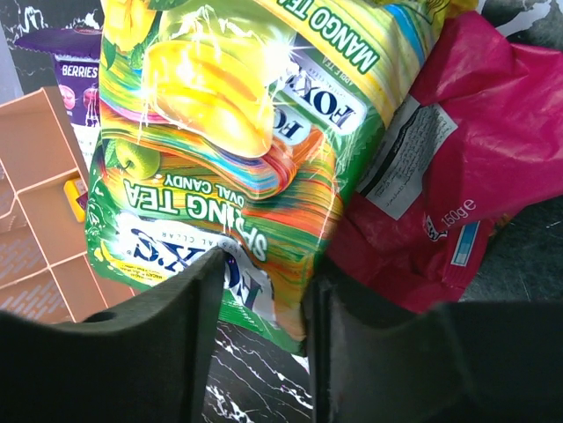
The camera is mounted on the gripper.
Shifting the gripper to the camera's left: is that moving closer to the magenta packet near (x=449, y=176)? no
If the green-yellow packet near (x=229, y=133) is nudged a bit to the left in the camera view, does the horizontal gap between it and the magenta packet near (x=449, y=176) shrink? no
